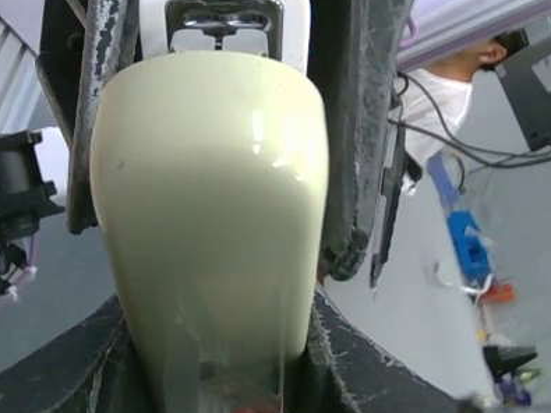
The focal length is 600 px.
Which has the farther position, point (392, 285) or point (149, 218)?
point (392, 285)

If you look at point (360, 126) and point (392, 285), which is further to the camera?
point (392, 285)

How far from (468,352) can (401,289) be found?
37.8cm

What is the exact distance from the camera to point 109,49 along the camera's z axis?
10.2 centimetres

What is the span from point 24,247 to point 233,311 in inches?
25.34

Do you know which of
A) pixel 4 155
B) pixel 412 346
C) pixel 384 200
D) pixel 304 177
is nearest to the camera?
pixel 304 177

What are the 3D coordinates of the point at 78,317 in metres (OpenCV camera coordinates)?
(-0.233, 0.130, 0.708)

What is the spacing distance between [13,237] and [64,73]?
439mm

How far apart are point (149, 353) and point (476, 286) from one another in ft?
9.450

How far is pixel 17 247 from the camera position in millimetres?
638

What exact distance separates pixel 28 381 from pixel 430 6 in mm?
790

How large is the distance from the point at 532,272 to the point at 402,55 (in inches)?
95.24

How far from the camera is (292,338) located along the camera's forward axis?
0.087 m

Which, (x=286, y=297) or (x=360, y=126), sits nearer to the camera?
(x=286, y=297)

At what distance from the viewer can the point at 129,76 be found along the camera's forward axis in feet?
0.226

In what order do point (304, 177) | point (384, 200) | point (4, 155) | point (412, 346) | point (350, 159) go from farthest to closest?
1. point (412, 346)
2. point (384, 200)
3. point (4, 155)
4. point (350, 159)
5. point (304, 177)

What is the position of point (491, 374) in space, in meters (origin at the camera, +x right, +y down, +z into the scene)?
(0.922, 0.716, 2.611)

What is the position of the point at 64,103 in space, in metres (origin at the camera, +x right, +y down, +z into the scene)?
(-0.050, -0.024, 0.139)

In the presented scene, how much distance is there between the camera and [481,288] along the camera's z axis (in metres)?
2.794

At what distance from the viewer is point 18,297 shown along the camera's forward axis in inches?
25.01

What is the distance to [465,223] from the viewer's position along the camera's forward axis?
2.967m

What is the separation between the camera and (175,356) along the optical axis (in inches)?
3.50

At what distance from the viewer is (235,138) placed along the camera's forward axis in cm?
6.3
